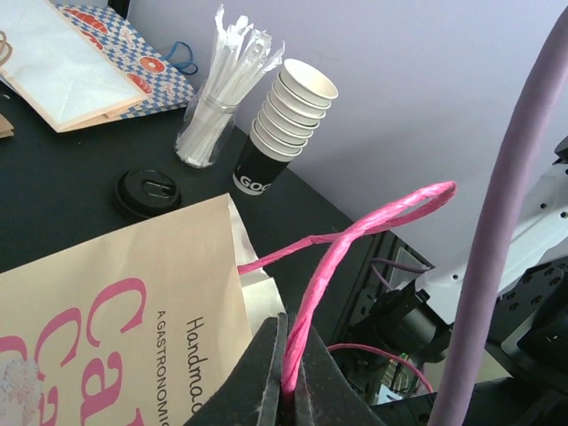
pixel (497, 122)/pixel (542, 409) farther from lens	Pixel (497, 122)
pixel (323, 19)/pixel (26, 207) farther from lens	Pixel (323, 19)
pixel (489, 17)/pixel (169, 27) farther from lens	Pixel (169, 27)
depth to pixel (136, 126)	0.558 meters
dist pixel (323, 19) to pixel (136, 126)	0.369 meters
